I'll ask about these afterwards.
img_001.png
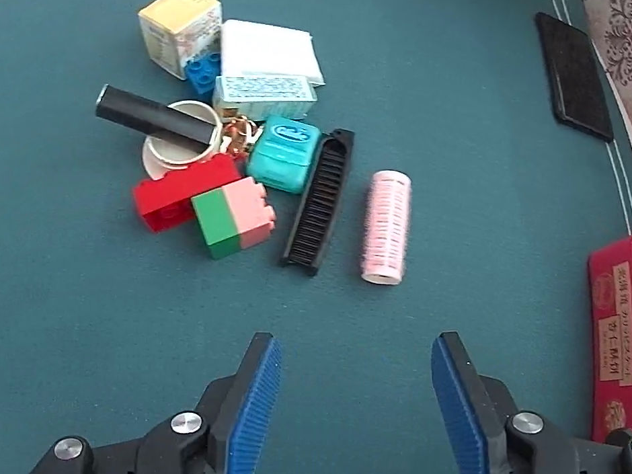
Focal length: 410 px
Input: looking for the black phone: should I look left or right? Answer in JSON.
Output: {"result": "right"}
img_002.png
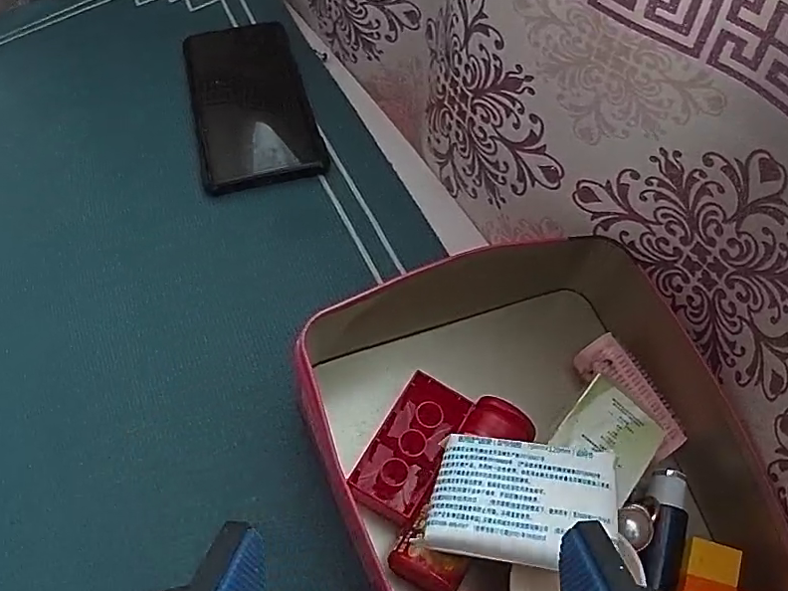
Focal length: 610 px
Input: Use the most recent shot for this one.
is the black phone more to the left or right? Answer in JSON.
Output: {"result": "left"}
